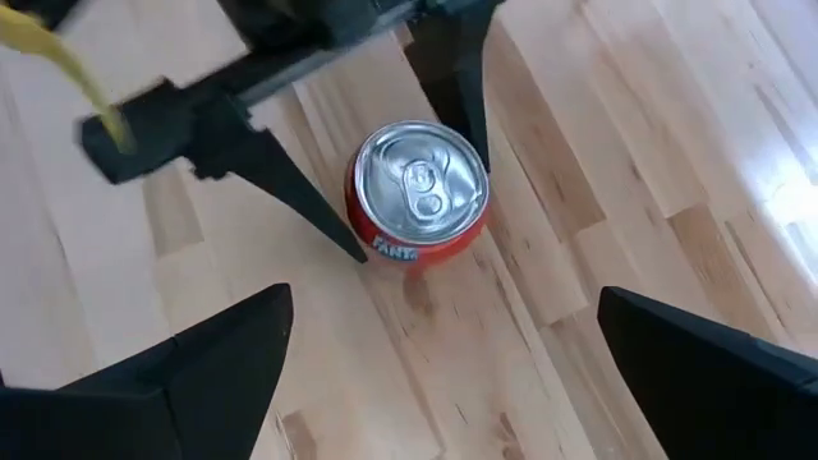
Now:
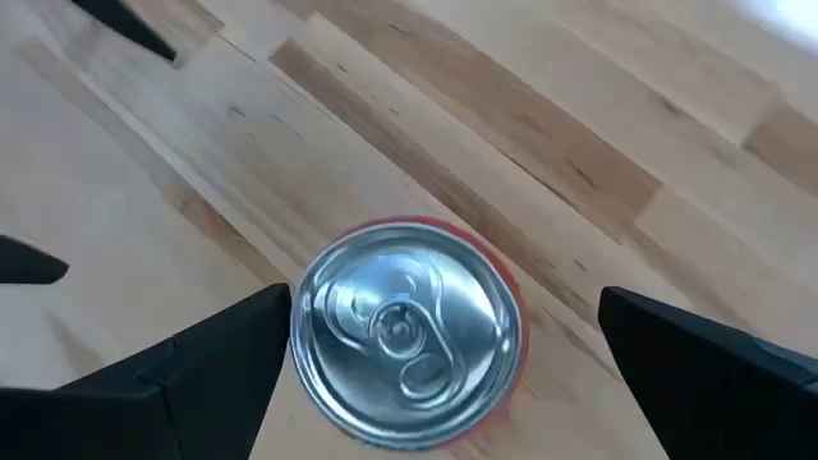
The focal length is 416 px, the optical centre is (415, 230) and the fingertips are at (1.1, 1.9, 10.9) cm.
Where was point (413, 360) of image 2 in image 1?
[424, 195]
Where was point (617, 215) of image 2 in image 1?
[568, 224]
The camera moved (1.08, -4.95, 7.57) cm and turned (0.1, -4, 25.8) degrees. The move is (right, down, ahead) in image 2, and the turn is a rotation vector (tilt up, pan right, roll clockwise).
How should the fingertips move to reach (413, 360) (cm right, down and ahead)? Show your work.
In image 1: (424, 195)
Lens distortion: small
Without the rotation = (424, 195) rotated by (-0.1, 4, -25.8) degrees = (436, 189)
Shift in y = 189 - 360 = -171 px
Pixels from centre = 189 - 230 = -41 px
Depth = (focal length · move down - pixels from centre · move ahead) / shift = (416 · (-4.95) - (-41) · 7.57) / (-171) = (-2059.2 - (-310.37)) / (-171) = -1748.83 / (-171) = 10.2 cm
Right of the camera = (x - centre x) · depth / focal length = (413 - 415) · 10.2 / 416 = 0.0 cm
Down from the camera = (y - centre y) · depth / focal length = (360 - 230) · 10.2 / 416 = 3.2 cm
From the fingertips = (right, down, depth) - fingertips = (0.0, 3.2, 10.2) - (1.1, 1.9, 10.9) = (-1.1, 1.3, -0.7) cm
Between the fingers? maybe
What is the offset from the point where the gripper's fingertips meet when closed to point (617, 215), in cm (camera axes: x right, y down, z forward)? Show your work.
In image 1: (568, 224)
Lens distortion: small
Without the rotation = (568, 224) rotated by (-0.1, 4, -25.8) degrees = (582, 150)
Shift in y = 150 - 215 = -65 px
Pixels from centre = 150 - 230 = -80 px
Depth = (focal length · move down - pixels from centre · move ahead) / shift = (416 · (-4.95) - (-80) · 7.57) / (-65) = (-2059.2 - (-605.6)) / (-65) = -1453.6 / (-65) = 22.4 cm
Right of the camera = (x - centre x) · depth / focal length = (617 - 415) · 22.4 / 416 = 10.9 cm
Down from the camera = (y - centre y) · depth / focal length = (215 - 230) · 22.4 / 416 = -0.8 cm
From the fingertips = (right, down, depth) - fingertips = (10.9, -0.8, 22.4) - (1.1, 1.9, 10.9) = (9.8, -2.7, 11.5) cm
Between the fingers? no
